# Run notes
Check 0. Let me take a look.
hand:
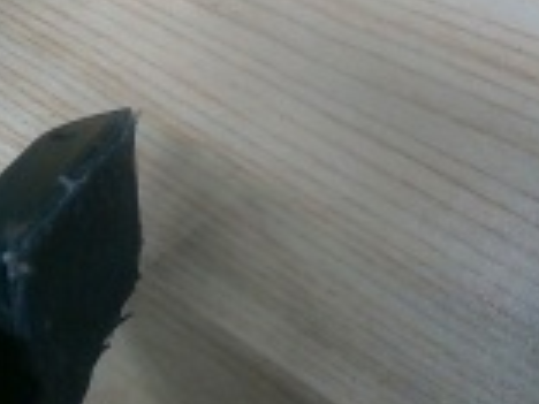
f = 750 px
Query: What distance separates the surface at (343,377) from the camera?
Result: Roughly 10 cm
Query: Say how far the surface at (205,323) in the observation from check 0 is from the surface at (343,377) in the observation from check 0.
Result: Roughly 2 cm
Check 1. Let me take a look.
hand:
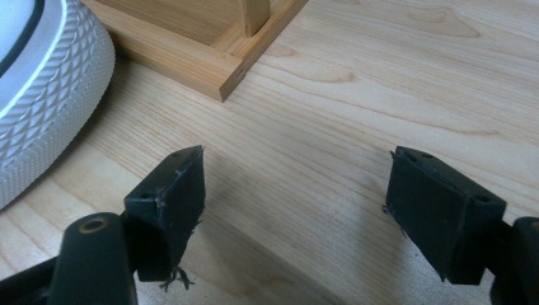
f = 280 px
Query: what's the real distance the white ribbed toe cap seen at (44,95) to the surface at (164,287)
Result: Roughly 8 cm
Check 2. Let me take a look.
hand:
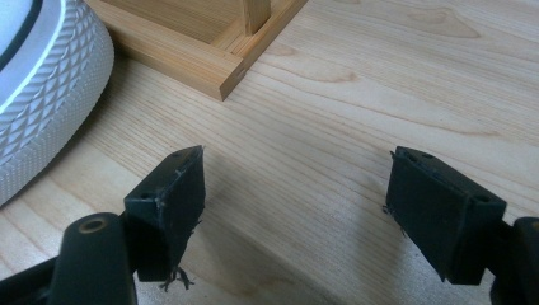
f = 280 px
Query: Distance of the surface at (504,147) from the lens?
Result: Roughly 11 cm
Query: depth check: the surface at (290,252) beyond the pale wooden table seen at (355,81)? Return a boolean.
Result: False
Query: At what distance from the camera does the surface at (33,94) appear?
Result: Roughly 9 cm
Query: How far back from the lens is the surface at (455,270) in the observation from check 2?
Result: Roughly 7 cm
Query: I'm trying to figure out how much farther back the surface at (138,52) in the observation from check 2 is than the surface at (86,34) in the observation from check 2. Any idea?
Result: Roughly 3 cm
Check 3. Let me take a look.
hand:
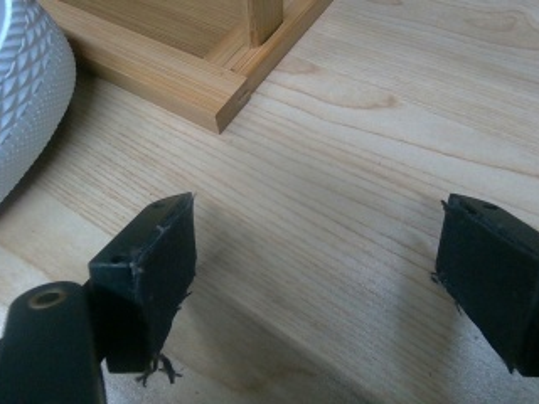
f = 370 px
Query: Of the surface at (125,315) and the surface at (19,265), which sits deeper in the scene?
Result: The surface at (19,265)
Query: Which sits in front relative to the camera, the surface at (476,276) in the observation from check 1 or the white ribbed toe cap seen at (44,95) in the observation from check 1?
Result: The surface at (476,276) in the observation from check 1
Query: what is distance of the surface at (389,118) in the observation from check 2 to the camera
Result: Roughly 12 cm
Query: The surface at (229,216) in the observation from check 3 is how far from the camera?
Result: Roughly 11 cm
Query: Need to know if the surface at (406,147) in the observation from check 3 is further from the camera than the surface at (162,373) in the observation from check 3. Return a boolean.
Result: True
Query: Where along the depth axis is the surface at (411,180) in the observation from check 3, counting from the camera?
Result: Roughly 12 cm
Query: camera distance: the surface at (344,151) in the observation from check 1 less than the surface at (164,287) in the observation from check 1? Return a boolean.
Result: False
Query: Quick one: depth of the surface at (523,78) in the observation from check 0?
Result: Roughly 12 cm
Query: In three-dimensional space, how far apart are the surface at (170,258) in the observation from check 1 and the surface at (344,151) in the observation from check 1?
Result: Roughly 8 cm
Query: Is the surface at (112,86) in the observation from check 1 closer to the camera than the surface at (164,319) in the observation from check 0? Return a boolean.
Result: False
